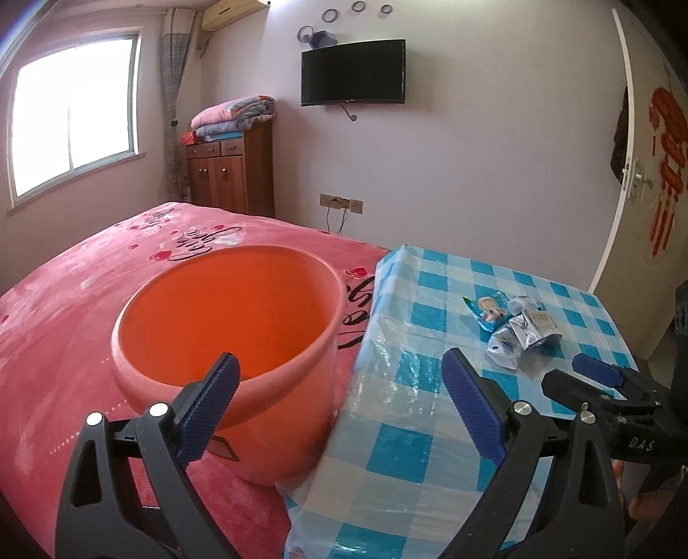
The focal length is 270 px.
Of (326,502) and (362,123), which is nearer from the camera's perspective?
(326,502)

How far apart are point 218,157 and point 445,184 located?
1725 millimetres

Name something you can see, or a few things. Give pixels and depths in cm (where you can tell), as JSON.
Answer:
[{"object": "bed", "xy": [86, 275]}, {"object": "dark television", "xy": [352, 72], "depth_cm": 122.7}, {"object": "wooden cabinet", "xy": [232, 168], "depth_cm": 179.4}, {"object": "bright window", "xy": [73, 116]}, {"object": "orange bin", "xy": [228, 323], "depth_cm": 31.1}]

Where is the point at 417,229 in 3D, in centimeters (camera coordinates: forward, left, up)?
(162.6, -49.5, 33.0)

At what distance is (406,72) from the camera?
45.52 inches

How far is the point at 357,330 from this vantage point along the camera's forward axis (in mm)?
522

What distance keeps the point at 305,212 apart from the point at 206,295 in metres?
1.821

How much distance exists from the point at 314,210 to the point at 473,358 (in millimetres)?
1813

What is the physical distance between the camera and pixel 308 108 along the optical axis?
158.2 cm

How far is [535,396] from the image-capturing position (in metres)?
0.251

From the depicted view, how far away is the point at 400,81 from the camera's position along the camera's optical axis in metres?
1.133

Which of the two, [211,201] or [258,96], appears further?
[211,201]

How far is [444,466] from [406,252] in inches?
17.30

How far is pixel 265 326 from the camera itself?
0.327m

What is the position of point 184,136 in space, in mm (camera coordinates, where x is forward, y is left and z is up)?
(1827, 1414, 1315)

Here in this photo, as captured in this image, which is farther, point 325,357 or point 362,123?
point 362,123

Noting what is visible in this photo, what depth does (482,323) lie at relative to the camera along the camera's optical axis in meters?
0.357

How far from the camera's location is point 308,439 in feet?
0.673
